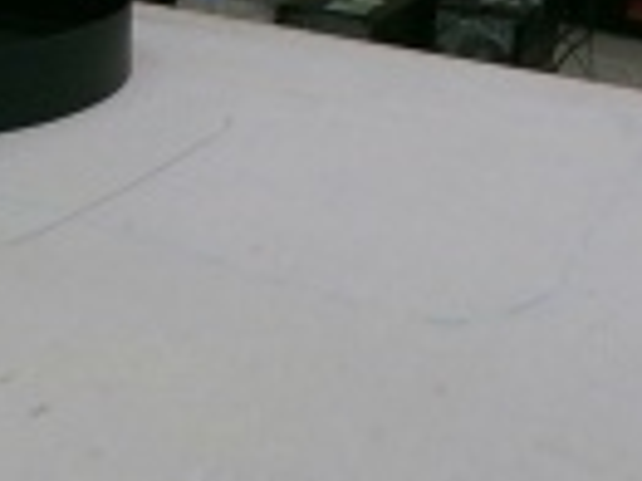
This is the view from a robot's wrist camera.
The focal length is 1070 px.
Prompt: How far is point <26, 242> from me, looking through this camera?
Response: 28.5 cm

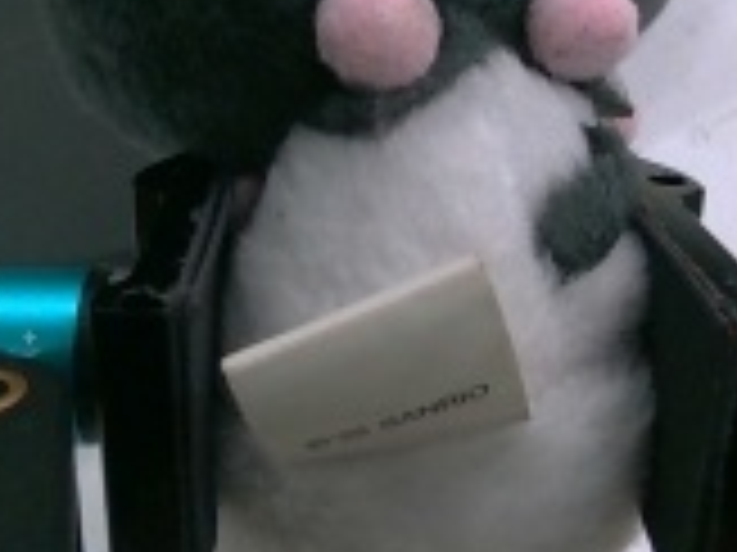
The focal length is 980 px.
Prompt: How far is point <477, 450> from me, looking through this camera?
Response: 7.8 cm

